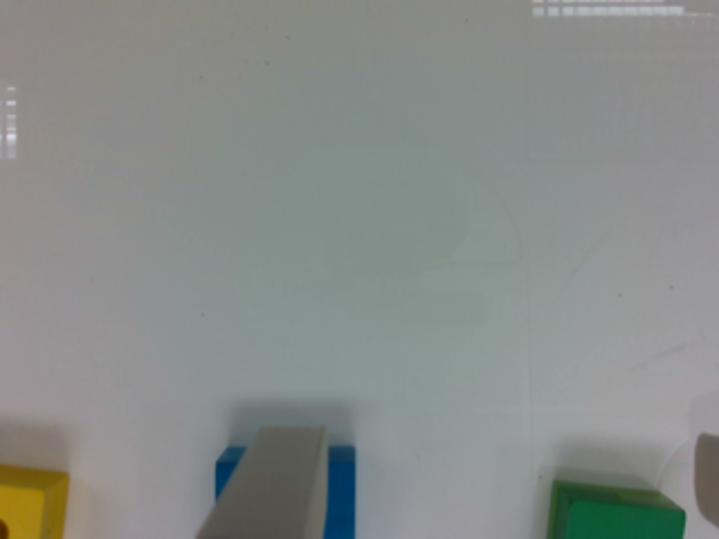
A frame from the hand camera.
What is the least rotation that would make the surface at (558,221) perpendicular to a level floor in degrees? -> 90
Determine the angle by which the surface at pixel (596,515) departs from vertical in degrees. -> 84
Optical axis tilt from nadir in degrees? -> 1
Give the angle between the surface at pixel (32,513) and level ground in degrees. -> 3
